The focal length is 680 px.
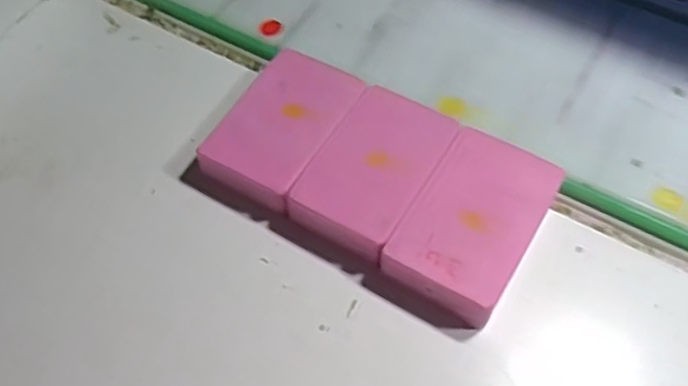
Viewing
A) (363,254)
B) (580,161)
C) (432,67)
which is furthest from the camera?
(432,67)

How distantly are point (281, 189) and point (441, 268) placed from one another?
6.8 cm

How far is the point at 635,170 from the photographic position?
0.277 meters

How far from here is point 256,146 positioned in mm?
271

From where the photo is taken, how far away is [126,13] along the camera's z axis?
341mm

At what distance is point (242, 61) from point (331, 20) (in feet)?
0.156

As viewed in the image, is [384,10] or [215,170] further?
[384,10]

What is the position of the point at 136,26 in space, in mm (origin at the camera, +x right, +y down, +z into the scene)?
(-103, -83, 336)

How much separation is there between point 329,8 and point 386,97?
0.073 metres

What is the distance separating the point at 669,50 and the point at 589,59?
0.038m

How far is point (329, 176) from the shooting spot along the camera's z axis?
26.4 cm

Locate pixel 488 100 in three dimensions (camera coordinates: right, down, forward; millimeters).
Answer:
(64, -41, 299)

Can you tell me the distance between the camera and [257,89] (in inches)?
11.32

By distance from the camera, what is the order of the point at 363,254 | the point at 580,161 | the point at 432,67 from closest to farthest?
1. the point at 363,254
2. the point at 580,161
3. the point at 432,67

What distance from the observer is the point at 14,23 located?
0.332 meters

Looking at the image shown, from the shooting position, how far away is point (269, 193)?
0.263 meters

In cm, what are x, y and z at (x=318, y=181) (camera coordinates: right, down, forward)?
(-1.0, -0.5, 26.4)

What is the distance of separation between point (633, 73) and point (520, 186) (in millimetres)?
93

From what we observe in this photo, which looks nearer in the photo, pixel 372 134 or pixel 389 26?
pixel 372 134

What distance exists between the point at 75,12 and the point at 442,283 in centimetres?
23.0

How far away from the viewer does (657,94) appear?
29.9cm

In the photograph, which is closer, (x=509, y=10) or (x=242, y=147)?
(x=242, y=147)

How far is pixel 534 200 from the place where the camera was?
0.258 meters
